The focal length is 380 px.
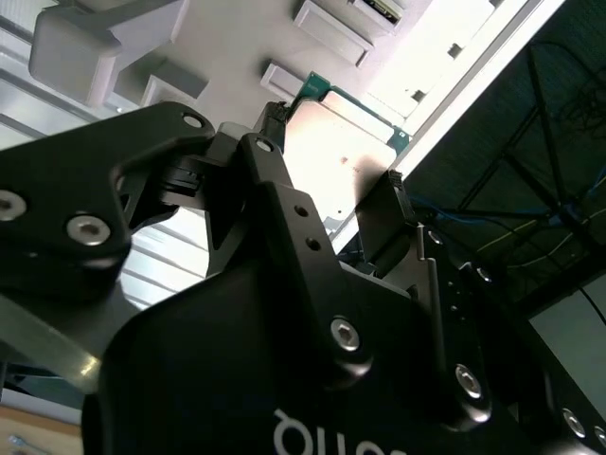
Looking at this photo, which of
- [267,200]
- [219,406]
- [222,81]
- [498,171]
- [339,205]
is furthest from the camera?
[498,171]

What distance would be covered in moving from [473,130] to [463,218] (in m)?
0.29

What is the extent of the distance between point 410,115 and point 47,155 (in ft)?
0.94

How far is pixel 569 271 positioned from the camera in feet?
4.84

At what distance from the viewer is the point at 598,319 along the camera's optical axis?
1.05m

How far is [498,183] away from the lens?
4.190 feet

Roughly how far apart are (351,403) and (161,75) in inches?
9.97

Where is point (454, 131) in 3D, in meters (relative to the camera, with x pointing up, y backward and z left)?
(0.298, -1.175, -0.481)

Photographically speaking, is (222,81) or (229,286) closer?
(229,286)

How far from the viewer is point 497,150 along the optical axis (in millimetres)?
1207

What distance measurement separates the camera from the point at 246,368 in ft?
0.20

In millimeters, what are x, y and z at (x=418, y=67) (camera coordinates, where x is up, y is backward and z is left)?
(121, -286, -90)

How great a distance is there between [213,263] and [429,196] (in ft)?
4.28

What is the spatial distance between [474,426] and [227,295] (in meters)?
0.05

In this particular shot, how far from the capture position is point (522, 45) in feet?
0.89

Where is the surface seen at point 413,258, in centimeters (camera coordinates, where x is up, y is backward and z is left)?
(-1.0, -11.8, -3.5)

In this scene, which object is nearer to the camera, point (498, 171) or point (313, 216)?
point (313, 216)

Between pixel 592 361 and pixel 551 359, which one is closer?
pixel 551 359

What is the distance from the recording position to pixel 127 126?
8.9 centimetres

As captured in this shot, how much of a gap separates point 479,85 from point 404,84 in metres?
0.06

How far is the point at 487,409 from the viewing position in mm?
72

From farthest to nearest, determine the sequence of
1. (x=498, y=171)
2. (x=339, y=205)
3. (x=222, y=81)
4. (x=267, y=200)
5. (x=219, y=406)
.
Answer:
(x=498, y=171) → (x=222, y=81) → (x=339, y=205) → (x=267, y=200) → (x=219, y=406)

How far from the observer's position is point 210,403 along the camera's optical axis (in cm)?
5.5
